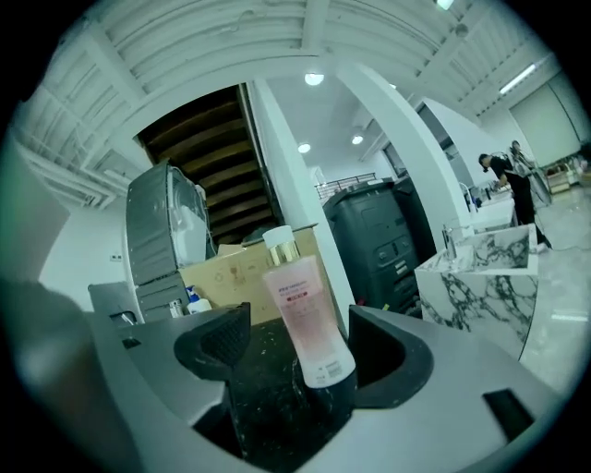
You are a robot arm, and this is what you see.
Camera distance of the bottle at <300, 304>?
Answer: 15.1 cm
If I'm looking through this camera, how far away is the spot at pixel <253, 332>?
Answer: 38.6 cm
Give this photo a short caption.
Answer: Pink bottle between gripper jaws in a white room
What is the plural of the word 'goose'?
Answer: Geese
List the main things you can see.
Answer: Pink bottle, cardboard box, dark bins, stairs, marble-patterned counter, people
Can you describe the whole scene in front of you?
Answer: A pink bottle with a white cap stands between my dark gripper jaws, with a cardboard box behind it. Further back are a staircase, large dark bins and a marble-patterned counter in a bright white room. People are standing off to the right, and lights hang from the ceiling.
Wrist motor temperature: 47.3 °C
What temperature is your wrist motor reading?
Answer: 47.3 °C
